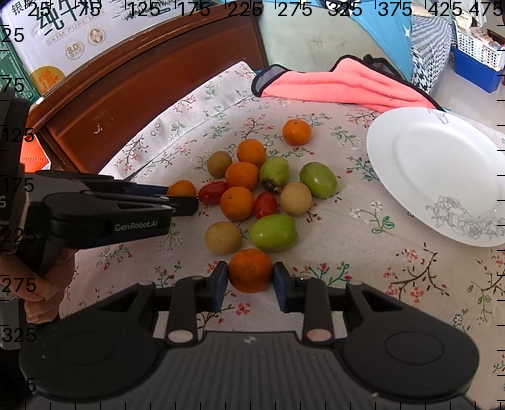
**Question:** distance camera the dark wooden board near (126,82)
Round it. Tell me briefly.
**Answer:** It's roughly 11 inches from the lens.

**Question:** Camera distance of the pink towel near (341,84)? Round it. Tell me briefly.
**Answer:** 11 inches, roughly.

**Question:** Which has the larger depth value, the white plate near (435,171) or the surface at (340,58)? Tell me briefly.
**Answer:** Looks like the surface at (340,58).

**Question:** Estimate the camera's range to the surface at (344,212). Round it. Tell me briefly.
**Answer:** Approximately 7 inches.

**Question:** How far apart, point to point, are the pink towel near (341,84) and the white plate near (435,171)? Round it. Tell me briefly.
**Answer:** Just about 7 inches.

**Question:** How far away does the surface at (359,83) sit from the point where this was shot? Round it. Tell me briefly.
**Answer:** The camera is 11 inches from the surface at (359,83).

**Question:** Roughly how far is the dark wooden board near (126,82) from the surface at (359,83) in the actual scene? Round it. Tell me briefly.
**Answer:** Somewhere around 14 inches.

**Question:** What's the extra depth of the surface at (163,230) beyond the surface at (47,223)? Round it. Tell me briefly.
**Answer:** The surface at (163,230) sits 2 inches further back.

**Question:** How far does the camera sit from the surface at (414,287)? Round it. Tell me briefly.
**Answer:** It's roughly 5 inches from the lens.

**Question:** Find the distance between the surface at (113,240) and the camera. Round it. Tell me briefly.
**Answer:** It's about 5 inches away.

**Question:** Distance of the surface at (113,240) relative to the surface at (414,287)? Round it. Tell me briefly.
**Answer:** Somewhere around 8 inches.

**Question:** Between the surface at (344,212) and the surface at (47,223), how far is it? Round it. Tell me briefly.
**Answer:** Looks like 8 inches.

